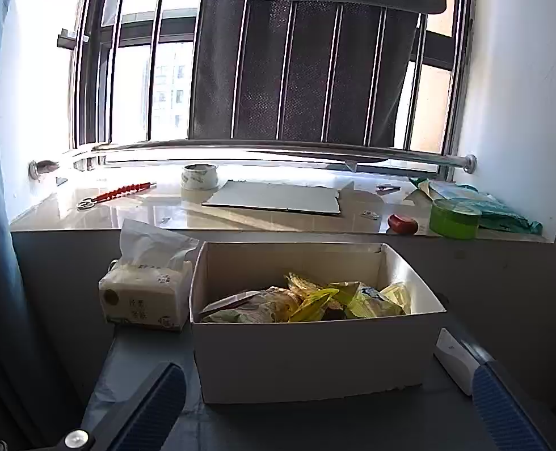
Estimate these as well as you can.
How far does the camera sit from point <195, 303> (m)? The depth is 0.388 m.
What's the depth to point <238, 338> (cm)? 33.9 cm from the camera.
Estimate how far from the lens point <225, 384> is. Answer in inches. Approximately 14.1 in.
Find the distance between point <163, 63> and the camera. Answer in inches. About 34.9 in.
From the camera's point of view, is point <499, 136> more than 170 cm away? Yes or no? no
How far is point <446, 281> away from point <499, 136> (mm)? About 530 mm, straight-line.
